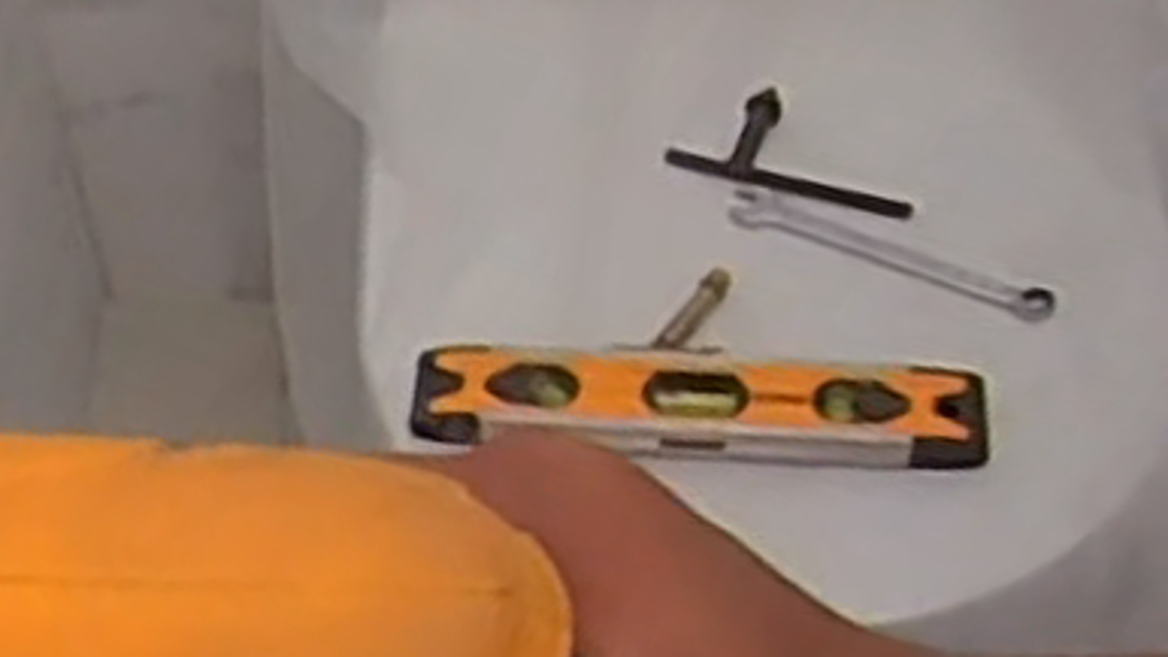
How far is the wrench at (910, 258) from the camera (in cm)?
82.2
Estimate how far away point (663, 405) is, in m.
0.758
